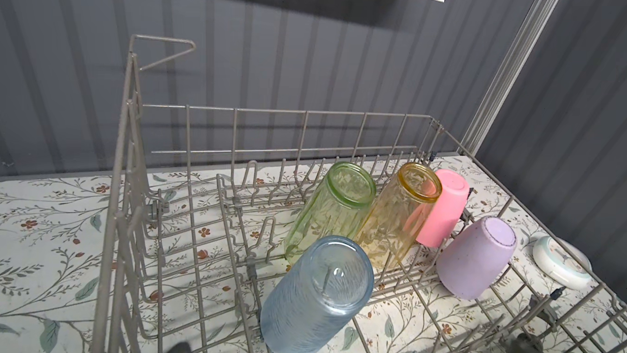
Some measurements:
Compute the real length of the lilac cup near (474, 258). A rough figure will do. Approx. 12 cm
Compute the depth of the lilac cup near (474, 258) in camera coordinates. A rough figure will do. Approx. 42 cm
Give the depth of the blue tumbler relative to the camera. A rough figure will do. Approx. 25 cm
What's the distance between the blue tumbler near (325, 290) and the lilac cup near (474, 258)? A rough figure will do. Approx. 25 cm
